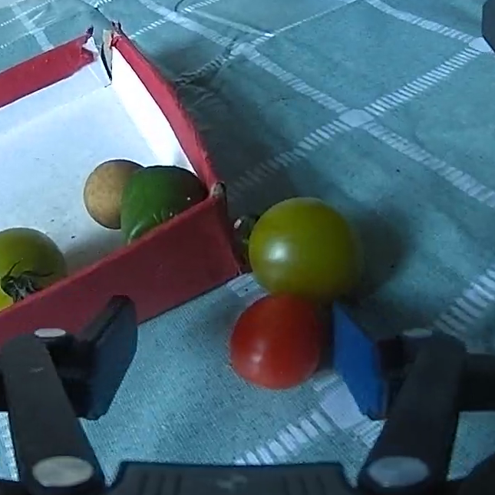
(1) If a pointer landed on the green fruit at (160,190) when it was meant for the green tomato at (305,249), which direction would correct it, left or right? Answer in JSON.
Solution: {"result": "right"}
(2) After a 180-degree roll of the camera about its lens axis, is the green tomato at (305,249) pictured to the right or left of the green fruit at (160,190)? Answer in JSON.
Solution: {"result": "left"}
(3) Scanning this photo from bottom to top, which do you reach first, the green fruit at (160,190) or the red cherry tomato at (279,335)? Answer in JSON.
Solution: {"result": "the red cherry tomato"}
